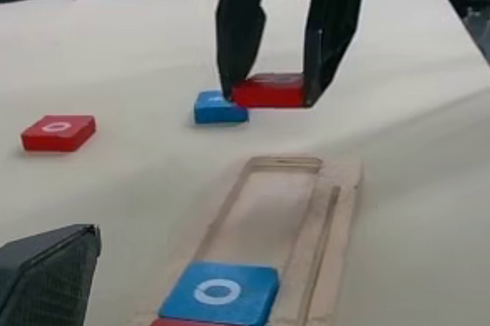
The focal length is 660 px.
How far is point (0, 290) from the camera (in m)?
0.071
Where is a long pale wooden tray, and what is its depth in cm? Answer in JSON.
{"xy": [283, 216], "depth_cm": 25.1}
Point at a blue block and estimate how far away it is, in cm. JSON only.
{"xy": [234, 295], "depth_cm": 19.5}
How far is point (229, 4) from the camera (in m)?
0.287
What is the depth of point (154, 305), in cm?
19.9
